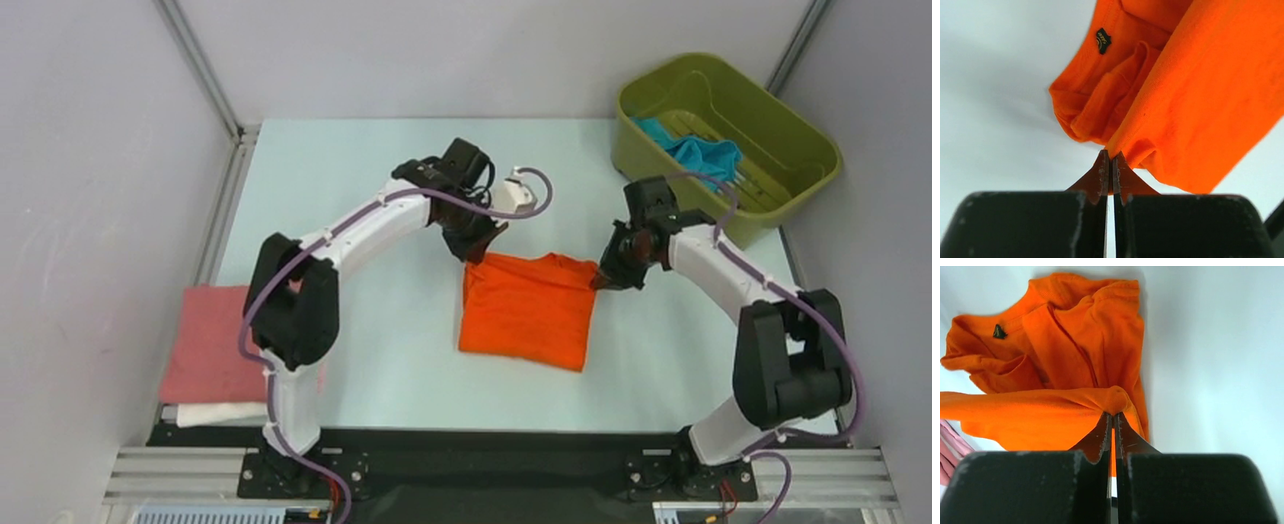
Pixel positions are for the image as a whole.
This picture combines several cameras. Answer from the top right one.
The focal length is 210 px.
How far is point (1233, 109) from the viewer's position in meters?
0.23

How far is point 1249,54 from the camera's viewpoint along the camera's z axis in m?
0.20

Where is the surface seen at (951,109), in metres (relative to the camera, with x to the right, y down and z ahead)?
(-0.163, -0.019, 0.215)

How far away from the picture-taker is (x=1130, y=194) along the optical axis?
0.251 ft

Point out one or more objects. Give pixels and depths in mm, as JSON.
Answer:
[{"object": "cloth", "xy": [1192, 97], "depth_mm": 208}]

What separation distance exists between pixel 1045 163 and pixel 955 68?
128 millimetres

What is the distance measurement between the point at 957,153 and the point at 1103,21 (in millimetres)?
209

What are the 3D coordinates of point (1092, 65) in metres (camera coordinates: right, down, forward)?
(-0.018, -0.060, 0.205)

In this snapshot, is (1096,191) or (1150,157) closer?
(1096,191)

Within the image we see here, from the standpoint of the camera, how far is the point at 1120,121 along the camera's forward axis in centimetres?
20.4

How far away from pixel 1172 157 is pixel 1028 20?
195 millimetres

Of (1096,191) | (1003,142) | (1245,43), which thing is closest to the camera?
(1096,191)

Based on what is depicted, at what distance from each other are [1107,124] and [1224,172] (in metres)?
0.16

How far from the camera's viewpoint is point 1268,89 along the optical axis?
0.724 ft

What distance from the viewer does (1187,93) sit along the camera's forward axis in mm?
204

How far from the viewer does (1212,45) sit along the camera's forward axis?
188 mm

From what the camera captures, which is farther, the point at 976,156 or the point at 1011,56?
the point at 976,156

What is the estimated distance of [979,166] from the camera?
0.24 meters
